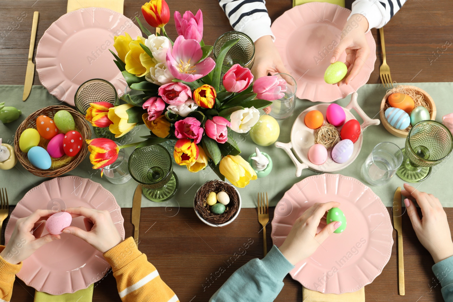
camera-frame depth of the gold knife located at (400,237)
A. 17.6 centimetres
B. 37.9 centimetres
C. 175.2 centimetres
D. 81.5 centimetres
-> D
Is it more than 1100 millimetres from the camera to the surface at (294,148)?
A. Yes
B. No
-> B
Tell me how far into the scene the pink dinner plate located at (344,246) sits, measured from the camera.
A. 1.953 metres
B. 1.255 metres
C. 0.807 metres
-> C
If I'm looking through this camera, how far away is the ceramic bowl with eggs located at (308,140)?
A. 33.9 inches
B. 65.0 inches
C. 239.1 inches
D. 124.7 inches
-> A
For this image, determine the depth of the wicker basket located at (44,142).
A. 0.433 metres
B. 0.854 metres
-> B
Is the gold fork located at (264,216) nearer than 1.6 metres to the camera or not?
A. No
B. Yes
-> B
